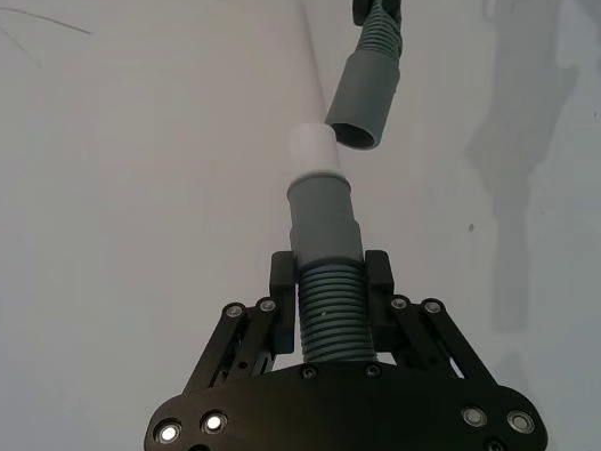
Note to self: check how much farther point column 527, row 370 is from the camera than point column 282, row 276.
roughly 10.9 cm

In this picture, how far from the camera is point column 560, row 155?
roughly 26.9 cm

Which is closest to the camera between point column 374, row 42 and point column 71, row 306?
point column 374, row 42

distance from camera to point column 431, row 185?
roughly 30.5 cm

